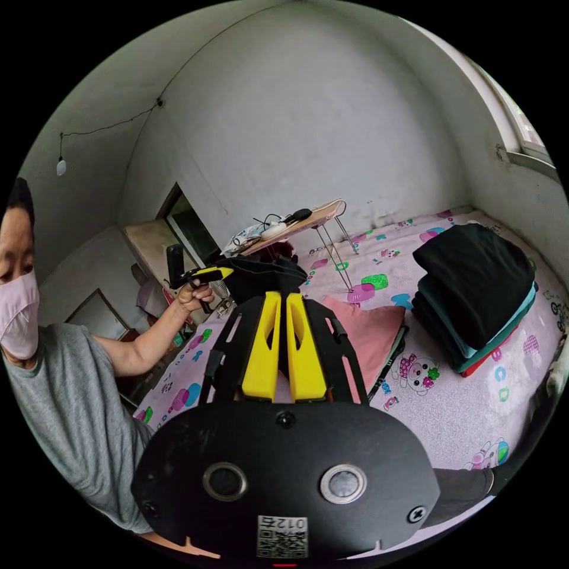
How much farther off is point (383, 309) than point (385, 386)? Roughly is fine. Answer: 231 millimeters
Quick check: how far is point (383, 309) from point (395, 328)? Roughly is fine. Answer: 119 millimeters
From the camera, how far is point (408, 292)? Roughly is fine. Answer: 653 millimeters
What distance is point (421, 331) from the camera at? Roughly is fine. Answer: 480 millimeters
Would you say point (418, 313) or point (303, 258) is farther from the camera? Answer: point (303, 258)
Length of the straight line joining point (408, 292) and point (385, 386)? Roughly is fine. Answer: 458 millimeters
